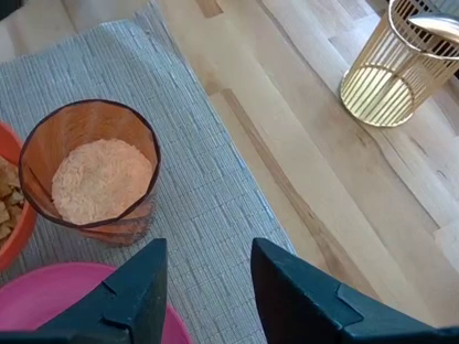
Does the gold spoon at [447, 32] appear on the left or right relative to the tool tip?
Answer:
right
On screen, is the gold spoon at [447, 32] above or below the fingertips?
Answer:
above
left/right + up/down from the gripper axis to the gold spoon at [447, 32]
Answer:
right by 0.147 meters; up by 0.075 meters
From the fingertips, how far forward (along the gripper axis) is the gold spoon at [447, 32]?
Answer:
0.138 meters
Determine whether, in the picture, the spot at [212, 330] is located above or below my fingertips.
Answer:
below
